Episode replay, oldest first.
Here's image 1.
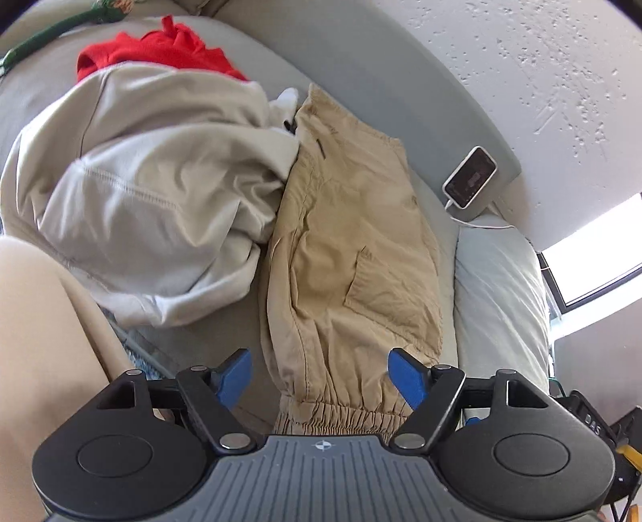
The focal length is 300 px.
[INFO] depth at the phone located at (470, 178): 64.5 cm
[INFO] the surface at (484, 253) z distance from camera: 60.8 cm
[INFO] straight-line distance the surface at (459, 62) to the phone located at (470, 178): 34.1 cm
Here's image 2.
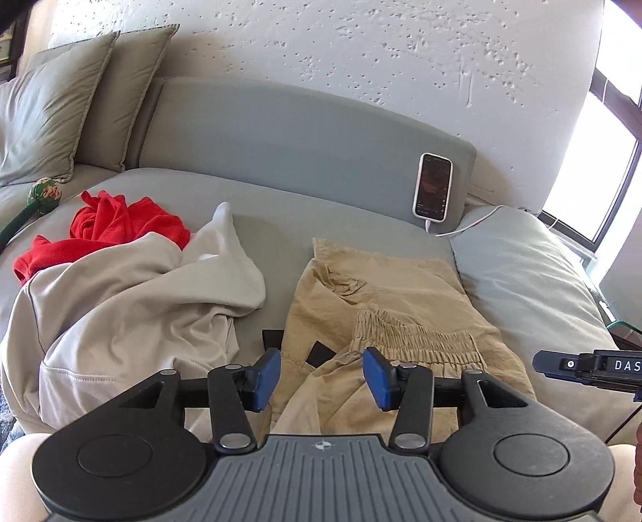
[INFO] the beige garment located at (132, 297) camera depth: 17.2 cm
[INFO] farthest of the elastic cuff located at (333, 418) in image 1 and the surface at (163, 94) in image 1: the elastic cuff located at (333, 418) in image 1
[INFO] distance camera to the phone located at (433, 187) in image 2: 65.2 cm
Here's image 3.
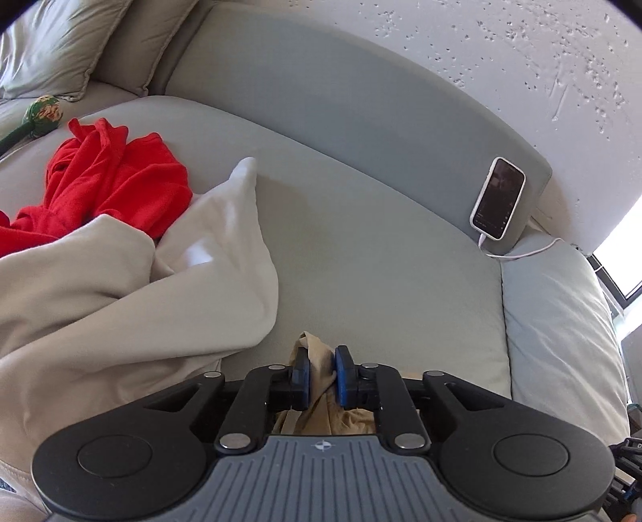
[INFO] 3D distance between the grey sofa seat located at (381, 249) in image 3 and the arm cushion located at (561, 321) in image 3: 33.8 cm
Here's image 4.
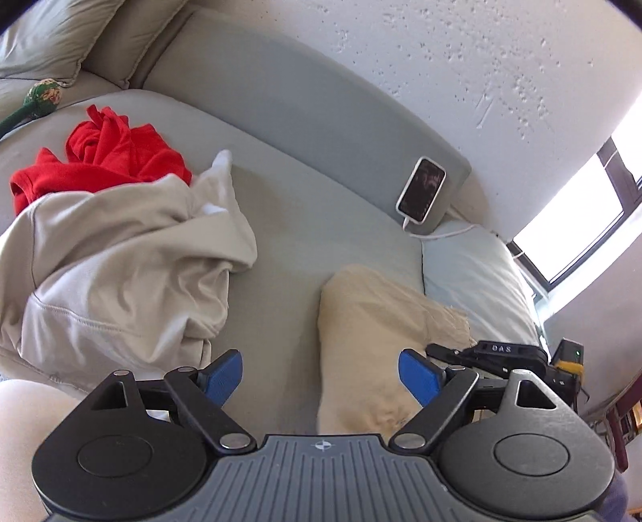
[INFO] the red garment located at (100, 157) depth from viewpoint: 23.7 cm
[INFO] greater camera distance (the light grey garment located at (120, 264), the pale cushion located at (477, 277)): the pale cushion
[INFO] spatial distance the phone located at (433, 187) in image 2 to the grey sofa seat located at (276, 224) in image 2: 39.0 cm
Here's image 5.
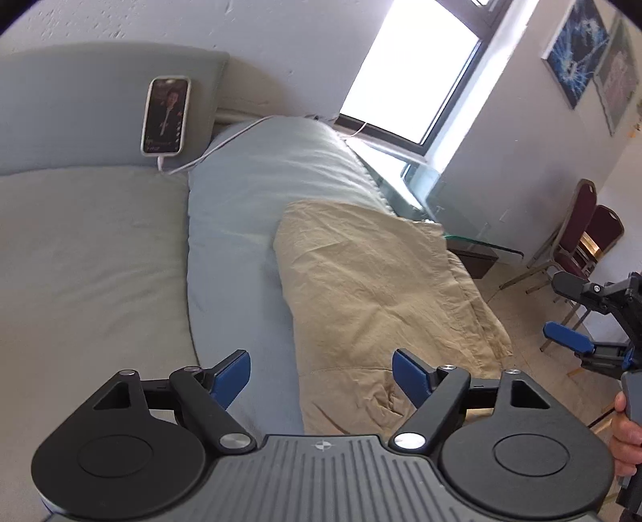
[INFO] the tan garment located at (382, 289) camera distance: 29.4 cm
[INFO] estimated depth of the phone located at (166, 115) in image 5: 44.2 cm
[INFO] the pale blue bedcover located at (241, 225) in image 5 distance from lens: 35.7 cm
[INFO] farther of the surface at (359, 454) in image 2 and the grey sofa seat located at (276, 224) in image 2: the grey sofa seat located at (276, 224) in image 2
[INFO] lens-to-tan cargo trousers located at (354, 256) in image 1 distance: 26.7 cm
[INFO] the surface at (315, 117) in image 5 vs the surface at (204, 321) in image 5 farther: the surface at (315, 117) in image 5
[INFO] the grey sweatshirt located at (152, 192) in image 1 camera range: 13.4 cm
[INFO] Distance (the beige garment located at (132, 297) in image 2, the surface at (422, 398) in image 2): 18.6 cm
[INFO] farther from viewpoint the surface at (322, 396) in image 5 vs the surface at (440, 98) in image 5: the surface at (440, 98) in image 5
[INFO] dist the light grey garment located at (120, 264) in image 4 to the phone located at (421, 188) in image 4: 68.6 cm
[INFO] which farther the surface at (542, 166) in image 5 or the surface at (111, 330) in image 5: the surface at (542, 166) in image 5
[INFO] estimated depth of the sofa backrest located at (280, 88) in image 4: 59.5 cm
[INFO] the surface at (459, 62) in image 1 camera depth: 58.0 cm
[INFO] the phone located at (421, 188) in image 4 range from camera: 68.9 cm
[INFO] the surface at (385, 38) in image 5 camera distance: 68.4 cm
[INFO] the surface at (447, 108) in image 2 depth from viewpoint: 67.7 cm
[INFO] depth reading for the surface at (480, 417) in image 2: 6.3 cm
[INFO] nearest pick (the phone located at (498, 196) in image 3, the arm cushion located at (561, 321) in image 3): the arm cushion
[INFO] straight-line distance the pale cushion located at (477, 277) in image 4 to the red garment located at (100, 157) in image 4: 69.7 cm
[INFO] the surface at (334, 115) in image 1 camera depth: 49.7 cm
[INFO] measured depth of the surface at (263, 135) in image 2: 65.0 cm
